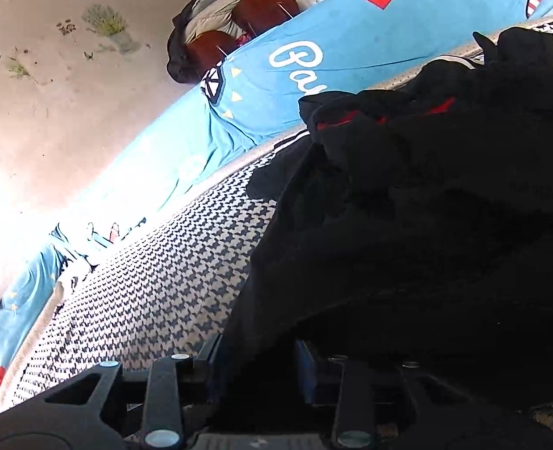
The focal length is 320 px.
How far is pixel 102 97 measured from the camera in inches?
56.53

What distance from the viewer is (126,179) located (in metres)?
0.698

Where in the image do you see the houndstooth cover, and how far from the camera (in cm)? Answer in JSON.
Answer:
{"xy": [166, 277], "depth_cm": 44.2}

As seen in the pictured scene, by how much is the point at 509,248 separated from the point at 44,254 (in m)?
1.053

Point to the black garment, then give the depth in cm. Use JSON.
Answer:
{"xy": [452, 206], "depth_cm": 17.7}

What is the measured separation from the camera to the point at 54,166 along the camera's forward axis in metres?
1.189

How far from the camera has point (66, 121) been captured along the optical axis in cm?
126.9

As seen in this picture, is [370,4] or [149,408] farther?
[370,4]

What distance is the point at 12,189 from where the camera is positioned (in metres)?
1.024

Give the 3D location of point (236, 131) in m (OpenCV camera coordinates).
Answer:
(-0.069, -0.168, 0.566)

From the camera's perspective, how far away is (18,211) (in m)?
1.032

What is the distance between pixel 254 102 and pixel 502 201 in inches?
17.98

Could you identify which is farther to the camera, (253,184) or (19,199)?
(19,199)

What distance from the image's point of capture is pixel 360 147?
27.5cm

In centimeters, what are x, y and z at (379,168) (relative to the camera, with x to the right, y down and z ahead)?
(8.3, -4.7, 25.3)

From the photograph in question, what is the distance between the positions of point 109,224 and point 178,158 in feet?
1.022

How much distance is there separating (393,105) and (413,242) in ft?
0.680

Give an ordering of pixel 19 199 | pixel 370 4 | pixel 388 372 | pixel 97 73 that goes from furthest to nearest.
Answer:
pixel 97 73 > pixel 19 199 > pixel 370 4 > pixel 388 372

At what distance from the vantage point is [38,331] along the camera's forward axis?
2.213 ft
